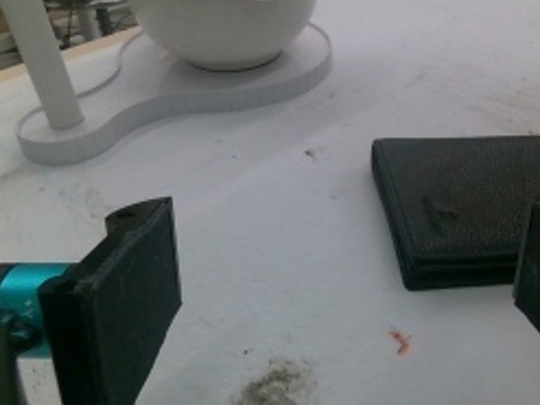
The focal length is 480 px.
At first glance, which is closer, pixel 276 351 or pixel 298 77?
pixel 276 351

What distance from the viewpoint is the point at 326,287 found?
0.21 metres

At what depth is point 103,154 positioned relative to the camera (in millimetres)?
301

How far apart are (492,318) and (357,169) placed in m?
0.12

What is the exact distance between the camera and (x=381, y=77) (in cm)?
37.1

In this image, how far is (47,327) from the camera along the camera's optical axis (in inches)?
2.71

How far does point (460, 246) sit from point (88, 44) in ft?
1.37

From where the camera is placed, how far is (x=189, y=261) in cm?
22.4

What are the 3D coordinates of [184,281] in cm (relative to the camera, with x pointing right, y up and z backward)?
(-3.8, -3.5, -21.5)

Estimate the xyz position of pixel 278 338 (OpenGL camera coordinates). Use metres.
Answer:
(0.004, -0.054, -0.188)

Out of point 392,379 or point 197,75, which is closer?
point 392,379

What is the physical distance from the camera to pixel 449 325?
0.19 metres

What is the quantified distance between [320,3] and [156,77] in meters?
0.26

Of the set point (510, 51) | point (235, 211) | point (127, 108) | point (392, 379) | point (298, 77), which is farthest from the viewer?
point (510, 51)

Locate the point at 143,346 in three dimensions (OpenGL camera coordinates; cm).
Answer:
(-2.2, -2.5, -8.4)

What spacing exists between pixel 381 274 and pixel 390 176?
55 millimetres

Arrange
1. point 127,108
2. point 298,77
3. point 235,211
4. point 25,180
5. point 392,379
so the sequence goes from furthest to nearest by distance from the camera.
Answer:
point 298,77 > point 127,108 > point 25,180 > point 235,211 > point 392,379

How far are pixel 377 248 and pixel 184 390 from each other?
0.11 m

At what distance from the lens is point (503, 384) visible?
16.6 centimetres

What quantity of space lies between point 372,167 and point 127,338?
209 mm

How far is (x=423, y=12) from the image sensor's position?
1.617ft

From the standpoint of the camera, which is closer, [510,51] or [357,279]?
[357,279]

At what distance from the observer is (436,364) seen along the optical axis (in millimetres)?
174
